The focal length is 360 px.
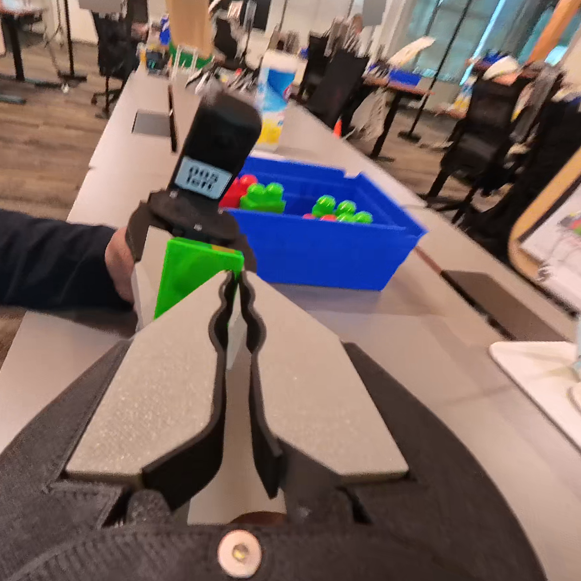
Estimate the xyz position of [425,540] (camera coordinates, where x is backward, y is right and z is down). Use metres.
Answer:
(-0.057, 0.020, 0.038)

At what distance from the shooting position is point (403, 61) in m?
4.529

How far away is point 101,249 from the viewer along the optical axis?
1.080 feet

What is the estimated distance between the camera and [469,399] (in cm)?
40.5

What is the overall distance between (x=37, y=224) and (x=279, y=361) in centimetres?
35.5

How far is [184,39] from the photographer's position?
1.678 metres

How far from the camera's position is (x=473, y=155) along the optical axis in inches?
116.44

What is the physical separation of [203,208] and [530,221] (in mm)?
362

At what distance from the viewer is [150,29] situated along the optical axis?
3385mm

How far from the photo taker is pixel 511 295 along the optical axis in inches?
25.37

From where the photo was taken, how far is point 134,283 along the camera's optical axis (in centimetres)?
21.0

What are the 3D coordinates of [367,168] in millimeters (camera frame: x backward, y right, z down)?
(-1107, 205, -351)

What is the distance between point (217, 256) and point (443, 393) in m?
0.343

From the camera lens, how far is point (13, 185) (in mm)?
1970

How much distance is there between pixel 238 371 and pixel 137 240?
169 mm

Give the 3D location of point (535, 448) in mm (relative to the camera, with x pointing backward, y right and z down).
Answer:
(-375, 228, 153)
